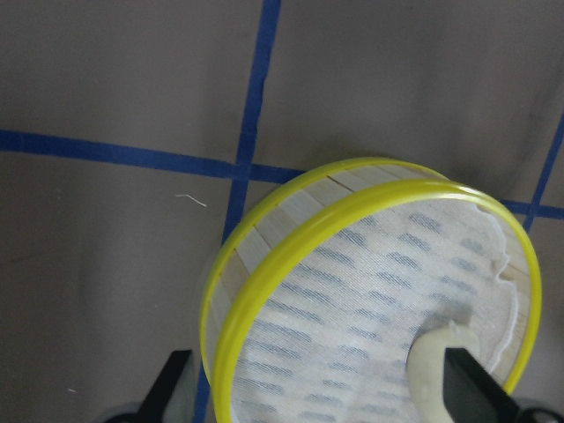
Along the viewing direction, how far away is the spot at pixel <465, 250>?
[A] 5.3 inches
[B] 11.2 inches
B
Depth of the spot at pixel <513, 323> from the viewer?
[A] 11.5 inches
[B] 17.7 inches
A
How far is the spot at pixel <314, 311> from me, looking through this camera?
[A] 7.1 inches
[B] 4.9 inches
[C] 14.8 inches
[D] 10.2 inches
D
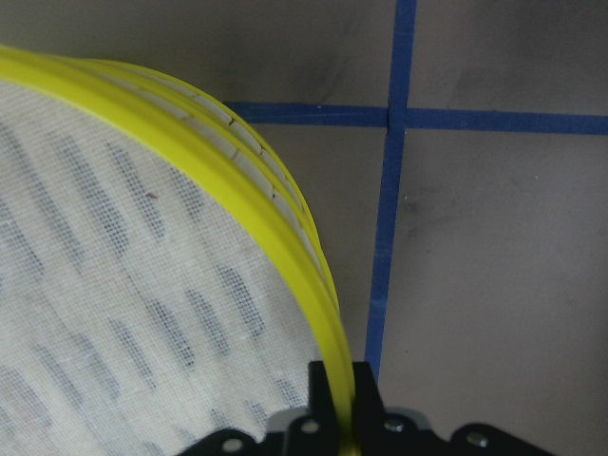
Along the viewing direction, how far away is the spot at pixel <344, 412>?
[A] 16.8 inches
[B] 9.3 inches
[C] 5.2 inches
C
Depth of the spot at pixel <515, 347> from the viewer?
[A] 10.6 inches
[B] 98.3 inches
[C] 46.7 inches
[D] 22.2 inches
A
How far is the spot at pixel <334, 149> from me, looking through this camera?
[A] 8.9 inches
[B] 4.8 inches
A
